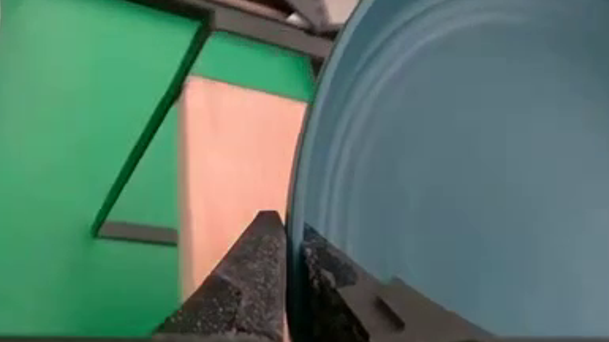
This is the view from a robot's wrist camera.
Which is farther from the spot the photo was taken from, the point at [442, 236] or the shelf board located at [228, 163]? That would be the shelf board located at [228, 163].
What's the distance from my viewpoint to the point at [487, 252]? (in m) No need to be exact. Estimated at 0.16m.
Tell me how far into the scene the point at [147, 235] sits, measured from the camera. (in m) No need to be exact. Estimated at 0.30m.
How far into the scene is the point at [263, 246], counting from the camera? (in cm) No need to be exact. Estimated at 9cm.
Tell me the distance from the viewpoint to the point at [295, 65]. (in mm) About 463mm from the camera.
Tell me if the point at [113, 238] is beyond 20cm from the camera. yes
